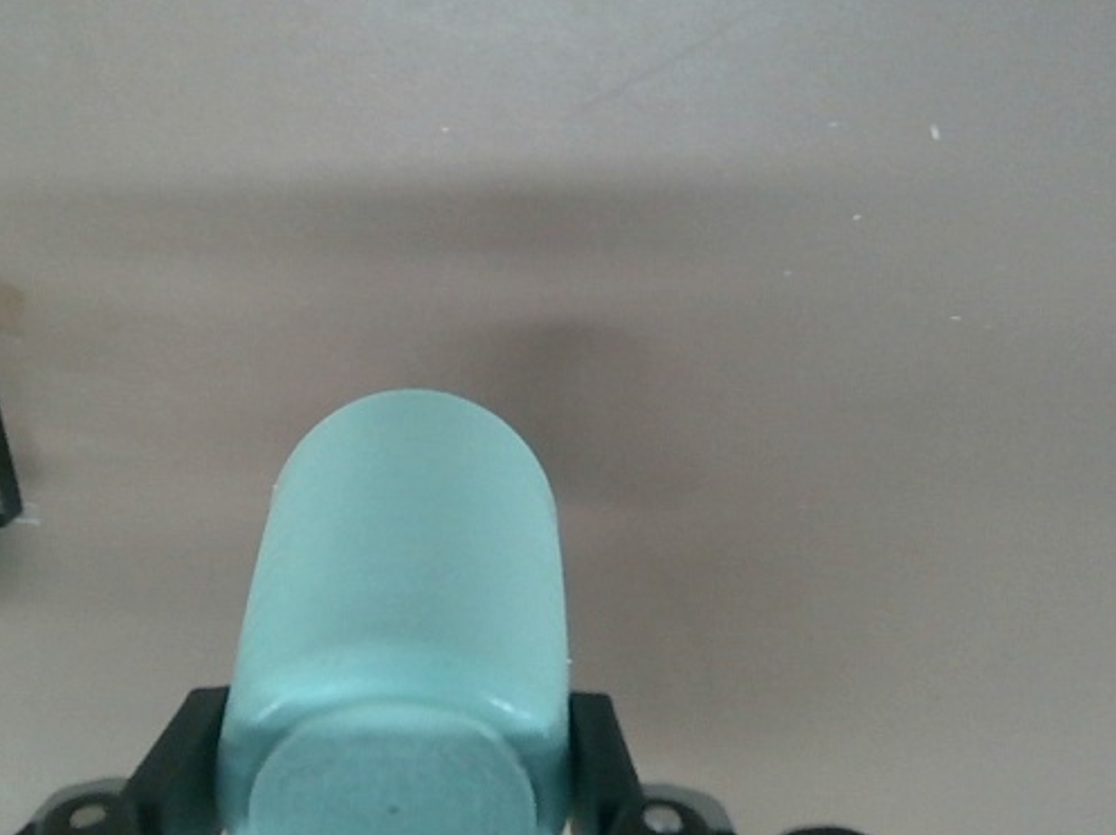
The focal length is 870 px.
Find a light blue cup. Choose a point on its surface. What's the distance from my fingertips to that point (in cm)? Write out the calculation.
Where the fingertips would meet: at (406, 735), depth ≈ 16.4 cm
Light blue cup: at (396, 719), depth ≈ 12.7 cm
Forward = object depth − fingertip depth = 12.7 − 16.4 = -3.7 cm
Right of the fingertips ≈ 0.1 cm
Down from the fingertips ≈ -1.6 cm
Distance = √(forward² + right² + down²) = √((-3.7)² + 0.1² + (-1.6)²) = 4.0 cm
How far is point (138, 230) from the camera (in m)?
0.390
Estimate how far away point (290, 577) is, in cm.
15.0
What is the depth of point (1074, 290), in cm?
36.6
